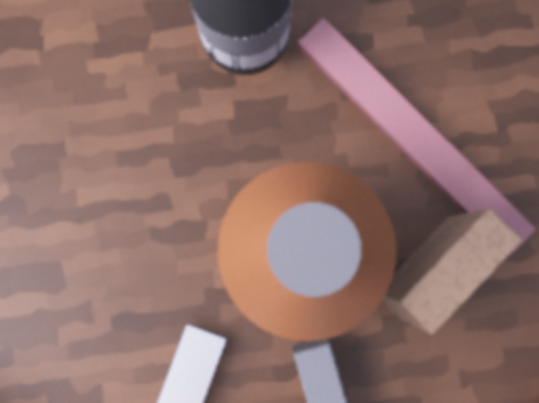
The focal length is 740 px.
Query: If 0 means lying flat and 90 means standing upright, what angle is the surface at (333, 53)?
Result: 0°
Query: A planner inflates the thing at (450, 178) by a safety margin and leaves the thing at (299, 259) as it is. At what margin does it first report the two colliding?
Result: 4.2 centimeters
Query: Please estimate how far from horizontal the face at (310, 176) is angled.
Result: 54°
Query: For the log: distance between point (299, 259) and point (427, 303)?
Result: 9.3 centimeters
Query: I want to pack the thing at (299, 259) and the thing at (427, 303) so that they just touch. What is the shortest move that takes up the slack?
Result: 1.1 centimeters
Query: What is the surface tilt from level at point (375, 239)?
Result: 54°
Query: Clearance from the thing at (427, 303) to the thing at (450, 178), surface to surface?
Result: 0.7 centimeters
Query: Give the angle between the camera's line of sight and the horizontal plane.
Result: 86°
